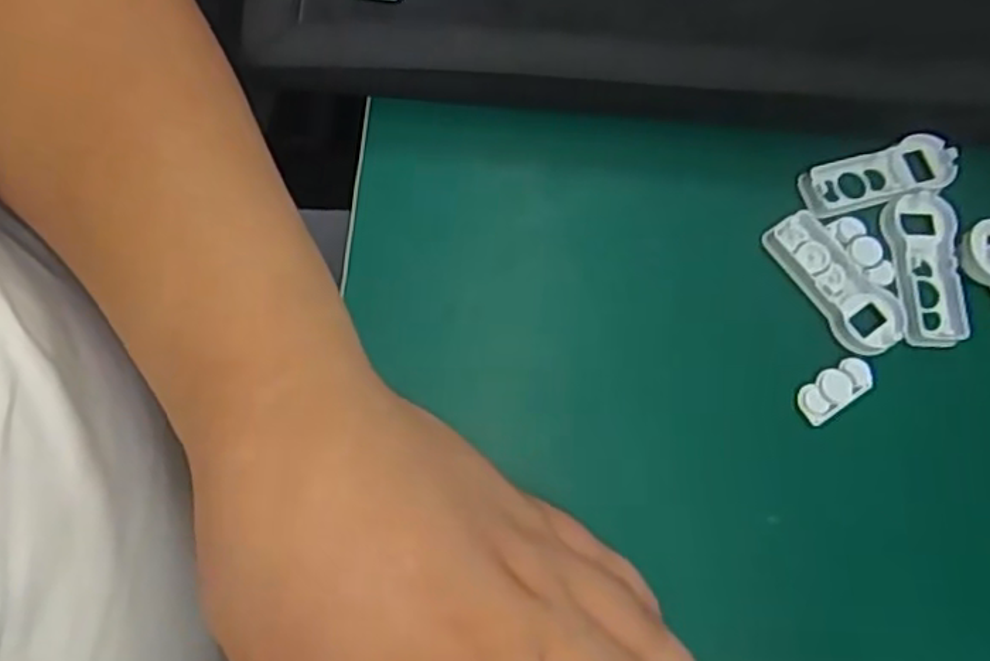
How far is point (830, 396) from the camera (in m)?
0.293
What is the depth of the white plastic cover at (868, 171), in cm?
31.5
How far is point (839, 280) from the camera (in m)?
0.301
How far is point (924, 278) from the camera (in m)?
0.301
